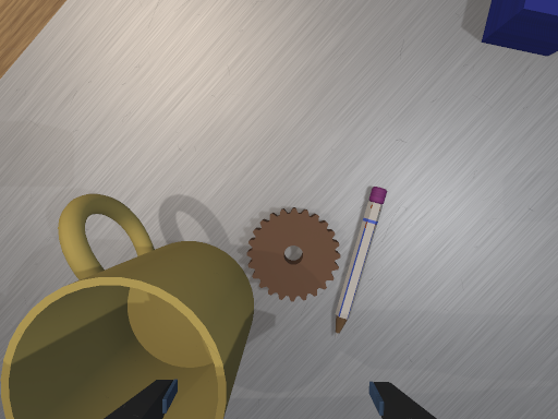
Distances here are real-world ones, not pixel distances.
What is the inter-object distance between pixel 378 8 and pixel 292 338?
212 mm

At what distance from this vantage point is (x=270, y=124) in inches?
9.09

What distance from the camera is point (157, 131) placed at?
23.3 centimetres

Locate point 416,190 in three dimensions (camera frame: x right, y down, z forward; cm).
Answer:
(8.6, -1.2, 23.0)

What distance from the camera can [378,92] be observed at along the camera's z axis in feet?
0.75

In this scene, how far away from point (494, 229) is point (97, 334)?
239 millimetres

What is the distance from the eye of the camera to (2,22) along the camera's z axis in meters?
0.23

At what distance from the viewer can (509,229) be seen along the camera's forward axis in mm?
229

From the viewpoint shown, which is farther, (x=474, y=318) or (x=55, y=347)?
(x=474, y=318)

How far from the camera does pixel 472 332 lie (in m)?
0.23

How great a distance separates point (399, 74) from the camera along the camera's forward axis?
0.745ft

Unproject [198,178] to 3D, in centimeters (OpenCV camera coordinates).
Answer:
(-5.1, -2.0, 23.4)

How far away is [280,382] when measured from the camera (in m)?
0.24

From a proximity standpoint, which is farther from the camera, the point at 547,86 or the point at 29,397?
the point at 547,86

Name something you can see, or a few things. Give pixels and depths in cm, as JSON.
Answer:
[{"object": "mug", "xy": [130, 327], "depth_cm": 23.3}, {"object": "pencil", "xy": [360, 256], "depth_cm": 22.4}, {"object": "gear", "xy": [294, 271], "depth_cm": 21.9}]

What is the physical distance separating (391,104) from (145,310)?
20.1 centimetres
